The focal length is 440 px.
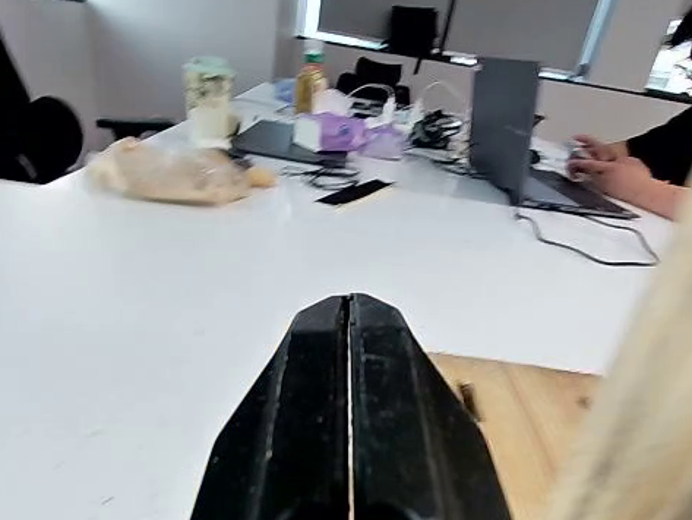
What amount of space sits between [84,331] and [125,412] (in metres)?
0.09

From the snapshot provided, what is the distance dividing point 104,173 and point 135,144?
98mm

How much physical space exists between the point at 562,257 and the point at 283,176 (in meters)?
0.46

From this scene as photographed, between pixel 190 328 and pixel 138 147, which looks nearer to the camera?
pixel 190 328

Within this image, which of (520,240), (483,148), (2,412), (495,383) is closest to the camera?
(2,412)

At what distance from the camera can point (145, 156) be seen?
604mm

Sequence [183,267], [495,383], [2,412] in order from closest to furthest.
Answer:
1. [2,412]
2. [495,383]
3. [183,267]

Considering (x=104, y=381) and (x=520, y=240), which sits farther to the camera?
(x=520, y=240)

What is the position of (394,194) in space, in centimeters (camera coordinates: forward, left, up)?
(78.3, -8.5, 11.5)

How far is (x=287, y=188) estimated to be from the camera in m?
0.71

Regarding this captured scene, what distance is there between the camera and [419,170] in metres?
0.98

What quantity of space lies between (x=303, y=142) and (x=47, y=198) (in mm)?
506

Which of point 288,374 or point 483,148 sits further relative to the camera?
point 483,148

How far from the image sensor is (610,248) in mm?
688

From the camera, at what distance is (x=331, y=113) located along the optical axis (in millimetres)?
905

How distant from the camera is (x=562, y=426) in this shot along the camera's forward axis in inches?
10.90

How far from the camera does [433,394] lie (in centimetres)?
6.6

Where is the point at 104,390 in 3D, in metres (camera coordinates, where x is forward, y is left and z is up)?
(0.274, 0.152, -0.082)

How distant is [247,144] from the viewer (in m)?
0.89

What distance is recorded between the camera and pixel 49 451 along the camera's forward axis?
23.0 centimetres

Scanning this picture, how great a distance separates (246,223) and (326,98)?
461 millimetres

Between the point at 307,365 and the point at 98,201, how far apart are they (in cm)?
57.1

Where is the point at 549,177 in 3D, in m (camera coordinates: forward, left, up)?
(1.051, -0.471, 0.189)
